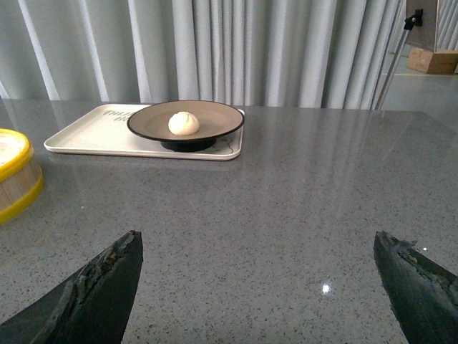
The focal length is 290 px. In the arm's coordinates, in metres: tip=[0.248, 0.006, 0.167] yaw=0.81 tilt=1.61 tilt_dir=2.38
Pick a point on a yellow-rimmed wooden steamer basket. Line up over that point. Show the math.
Yellow-rimmed wooden steamer basket: pixel (21, 175)
Going straight down, the gripper lands: below the picture
Offset right in the picture ≈ -0.285 m
Offset up in the picture ≈ 0.253 m
Picture right, in the arm's axes = (cos(yaw), sin(yaw)) = (cos(0.81), sin(0.81)) = (0.689, 0.724)
Picture up, in the arm's axes = (-sin(yaw), cos(yaw)) = (-0.724, 0.689)
Move = offset right * picture right + offset up * picture up = -0.285 * (0.689, 0.724) + 0.253 * (-0.724, 0.689) = (-0.380, -0.032) m
New position = tip + move = (0.248, 0.006) + (-0.380, -0.032) = (-0.132, -0.026) m
Length of the move = sqrt((-0.380)^2 + (-0.032)^2) = 0.381 m
Lined up already (within 0.02 m)? 0.381 >= 0.02, so no
